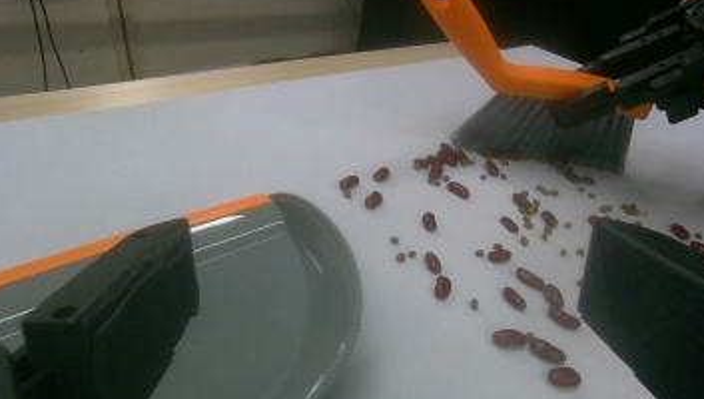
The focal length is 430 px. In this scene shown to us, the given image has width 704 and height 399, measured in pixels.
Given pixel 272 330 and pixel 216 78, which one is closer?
pixel 272 330

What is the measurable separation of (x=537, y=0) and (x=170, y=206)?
1.11m

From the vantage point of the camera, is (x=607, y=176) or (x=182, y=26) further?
(x=182, y=26)

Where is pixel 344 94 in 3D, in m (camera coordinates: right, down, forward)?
(-0.008, -0.101, 0.419)

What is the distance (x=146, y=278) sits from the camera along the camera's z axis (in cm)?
7.0

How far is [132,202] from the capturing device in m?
0.26

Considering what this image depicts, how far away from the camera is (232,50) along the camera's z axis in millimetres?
1487

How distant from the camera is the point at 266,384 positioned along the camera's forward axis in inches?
6.89

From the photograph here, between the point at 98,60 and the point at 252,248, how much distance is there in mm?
1299

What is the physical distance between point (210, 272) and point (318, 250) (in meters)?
0.06

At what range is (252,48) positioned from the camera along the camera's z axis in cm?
152.1

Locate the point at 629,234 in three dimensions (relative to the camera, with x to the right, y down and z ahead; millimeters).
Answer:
(53, 7, 84)

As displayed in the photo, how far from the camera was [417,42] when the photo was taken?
4.852 ft

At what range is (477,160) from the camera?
0.35m

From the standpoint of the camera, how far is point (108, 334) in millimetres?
59

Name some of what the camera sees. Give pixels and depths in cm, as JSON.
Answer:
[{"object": "hand brush", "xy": [519, 76], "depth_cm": 31.1}]

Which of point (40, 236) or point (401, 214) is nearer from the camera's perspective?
point (40, 236)

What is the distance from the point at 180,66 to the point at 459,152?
1.32 metres
